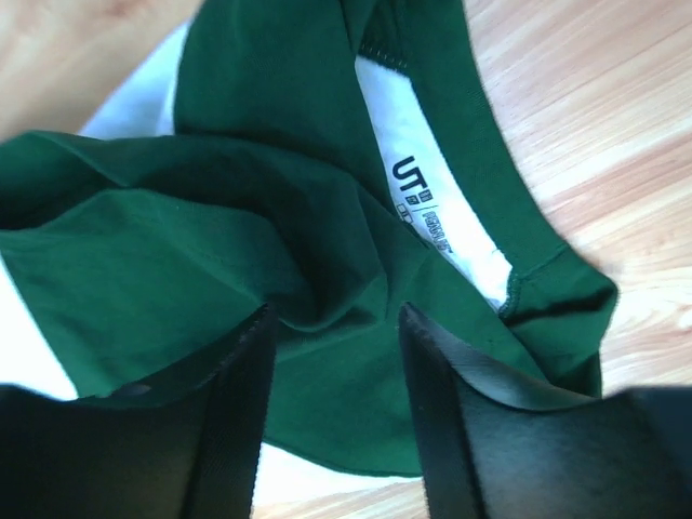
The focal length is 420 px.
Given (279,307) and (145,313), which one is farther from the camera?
(145,313)

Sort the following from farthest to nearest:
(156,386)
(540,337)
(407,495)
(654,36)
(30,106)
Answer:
(407,495) > (540,337) > (30,106) > (654,36) > (156,386)

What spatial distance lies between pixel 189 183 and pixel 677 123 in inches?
7.21

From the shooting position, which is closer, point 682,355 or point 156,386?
point 156,386

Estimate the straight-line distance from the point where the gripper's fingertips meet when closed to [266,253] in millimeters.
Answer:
34

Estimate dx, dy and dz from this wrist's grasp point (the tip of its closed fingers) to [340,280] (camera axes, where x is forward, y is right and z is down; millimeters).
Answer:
(3, 1, -12)

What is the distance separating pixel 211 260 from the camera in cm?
15.1

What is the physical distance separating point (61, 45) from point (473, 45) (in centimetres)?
15.1

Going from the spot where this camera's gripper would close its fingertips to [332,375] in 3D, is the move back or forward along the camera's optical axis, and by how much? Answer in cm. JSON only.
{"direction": "forward", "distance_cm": 6.5}

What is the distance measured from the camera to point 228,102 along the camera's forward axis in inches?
5.56

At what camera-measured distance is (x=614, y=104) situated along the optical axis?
154 millimetres

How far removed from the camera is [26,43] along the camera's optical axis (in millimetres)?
154

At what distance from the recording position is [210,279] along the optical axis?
184 mm

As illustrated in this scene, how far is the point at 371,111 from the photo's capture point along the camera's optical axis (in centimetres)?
16.0

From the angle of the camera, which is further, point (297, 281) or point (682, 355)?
point (682, 355)

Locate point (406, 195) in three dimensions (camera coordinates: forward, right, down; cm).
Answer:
(17.5, 2.7, -2.6)

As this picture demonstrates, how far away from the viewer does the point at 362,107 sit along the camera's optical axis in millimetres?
149

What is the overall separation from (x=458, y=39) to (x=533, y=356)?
15.1 centimetres

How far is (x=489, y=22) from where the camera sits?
5.62 inches

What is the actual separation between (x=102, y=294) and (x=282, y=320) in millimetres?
95

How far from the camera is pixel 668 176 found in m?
0.17

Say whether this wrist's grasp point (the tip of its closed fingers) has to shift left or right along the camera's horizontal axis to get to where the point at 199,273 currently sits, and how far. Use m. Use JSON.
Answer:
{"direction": "left", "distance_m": 0.061}

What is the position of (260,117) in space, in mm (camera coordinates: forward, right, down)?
(146, -28, -49)

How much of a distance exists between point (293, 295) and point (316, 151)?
54 mm

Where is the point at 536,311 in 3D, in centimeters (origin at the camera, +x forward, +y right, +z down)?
(20.1, 9.5, 2.6)

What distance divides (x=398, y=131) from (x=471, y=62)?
3.5 centimetres

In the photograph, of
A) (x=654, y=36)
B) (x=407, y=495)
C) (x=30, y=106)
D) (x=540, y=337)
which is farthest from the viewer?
(x=407, y=495)
